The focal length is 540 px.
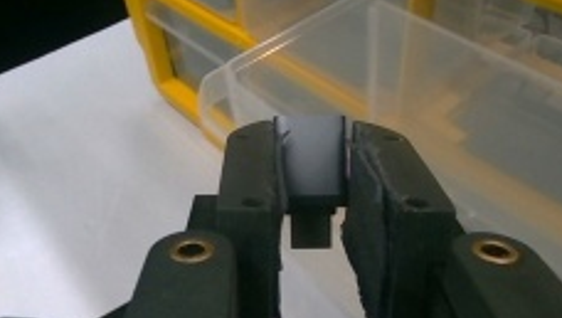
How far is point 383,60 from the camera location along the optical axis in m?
0.207

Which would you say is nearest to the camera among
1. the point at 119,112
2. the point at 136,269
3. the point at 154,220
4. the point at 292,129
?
the point at 292,129

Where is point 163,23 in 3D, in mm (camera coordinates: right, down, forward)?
(-86, -100, 391)

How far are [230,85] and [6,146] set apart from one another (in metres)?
0.356

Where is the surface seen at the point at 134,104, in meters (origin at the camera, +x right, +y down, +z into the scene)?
(-0.132, -0.049, 0.479)

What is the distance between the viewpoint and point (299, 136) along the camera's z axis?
0.345 ft

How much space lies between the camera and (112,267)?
0.355m

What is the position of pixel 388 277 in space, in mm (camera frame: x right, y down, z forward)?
(16, 17, 79)

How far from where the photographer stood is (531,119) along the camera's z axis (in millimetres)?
173

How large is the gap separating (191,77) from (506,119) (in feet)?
0.992

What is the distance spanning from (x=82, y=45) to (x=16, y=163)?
17.5 centimetres

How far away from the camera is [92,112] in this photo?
47.5 cm

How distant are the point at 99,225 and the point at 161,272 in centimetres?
33.9

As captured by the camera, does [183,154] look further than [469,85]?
Yes

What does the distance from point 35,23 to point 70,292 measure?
786 millimetres

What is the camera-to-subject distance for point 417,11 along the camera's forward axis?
0.216 metres

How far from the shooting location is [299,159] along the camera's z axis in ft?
0.337

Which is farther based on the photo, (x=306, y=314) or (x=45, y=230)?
(x=45, y=230)

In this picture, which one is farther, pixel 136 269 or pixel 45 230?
pixel 45 230

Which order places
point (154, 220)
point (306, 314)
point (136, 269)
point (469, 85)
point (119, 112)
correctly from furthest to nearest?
point (119, 112) → point (154, 220) → point (136, 269) → point (306, 314) → point (469, 85)

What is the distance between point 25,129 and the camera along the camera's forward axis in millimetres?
465

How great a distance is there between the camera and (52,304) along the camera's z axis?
1.108 ft

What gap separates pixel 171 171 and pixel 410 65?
25.9 cm
